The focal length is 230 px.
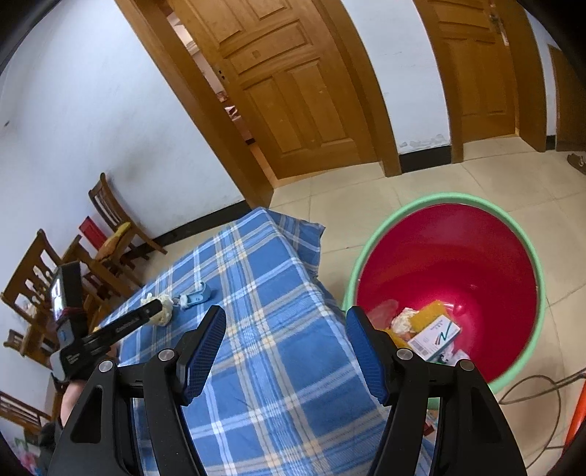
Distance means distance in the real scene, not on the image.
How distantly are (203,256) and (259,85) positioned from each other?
1.289m

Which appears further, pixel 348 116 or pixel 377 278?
pixel 348 116

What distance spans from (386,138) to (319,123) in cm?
45.6

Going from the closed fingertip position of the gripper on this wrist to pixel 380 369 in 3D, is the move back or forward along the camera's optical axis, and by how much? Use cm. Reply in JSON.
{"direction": "back", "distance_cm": 5.9}

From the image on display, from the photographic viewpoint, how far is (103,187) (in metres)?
1.269

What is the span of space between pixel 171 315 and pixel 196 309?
0.049 m

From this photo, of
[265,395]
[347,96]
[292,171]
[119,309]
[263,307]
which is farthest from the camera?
[292,171]

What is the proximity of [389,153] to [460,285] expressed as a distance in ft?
3.227

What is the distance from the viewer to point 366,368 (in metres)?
0.082

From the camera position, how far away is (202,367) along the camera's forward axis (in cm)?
8.0

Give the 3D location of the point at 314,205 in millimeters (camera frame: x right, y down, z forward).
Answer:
(151, -259, 1295)

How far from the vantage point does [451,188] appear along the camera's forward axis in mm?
913

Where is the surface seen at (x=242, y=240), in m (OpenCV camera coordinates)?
(-0.072, -0.016, 0.358)

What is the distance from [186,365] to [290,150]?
1587mm

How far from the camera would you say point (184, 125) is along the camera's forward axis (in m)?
1.064

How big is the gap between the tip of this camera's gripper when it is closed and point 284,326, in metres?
0.099

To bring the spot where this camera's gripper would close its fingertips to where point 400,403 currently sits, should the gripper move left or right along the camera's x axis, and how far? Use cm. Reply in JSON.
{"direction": "right", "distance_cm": 3.4}

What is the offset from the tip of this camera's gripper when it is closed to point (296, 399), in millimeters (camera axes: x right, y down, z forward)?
(6, 90, 34)

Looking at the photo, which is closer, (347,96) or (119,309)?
(119,309)

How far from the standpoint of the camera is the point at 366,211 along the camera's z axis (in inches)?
42.83

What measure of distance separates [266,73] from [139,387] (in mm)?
1504

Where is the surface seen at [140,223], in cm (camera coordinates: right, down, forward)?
(-131.1, -23.9, 169.5)

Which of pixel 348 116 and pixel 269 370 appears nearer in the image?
pixel 269 370

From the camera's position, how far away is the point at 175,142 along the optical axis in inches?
45.17

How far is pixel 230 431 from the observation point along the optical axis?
6.22 inches

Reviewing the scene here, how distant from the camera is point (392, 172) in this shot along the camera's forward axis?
45.46 inches

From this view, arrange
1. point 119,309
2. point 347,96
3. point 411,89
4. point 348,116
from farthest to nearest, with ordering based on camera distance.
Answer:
point 348,116, point 347,96, point 411,89, point 119,309
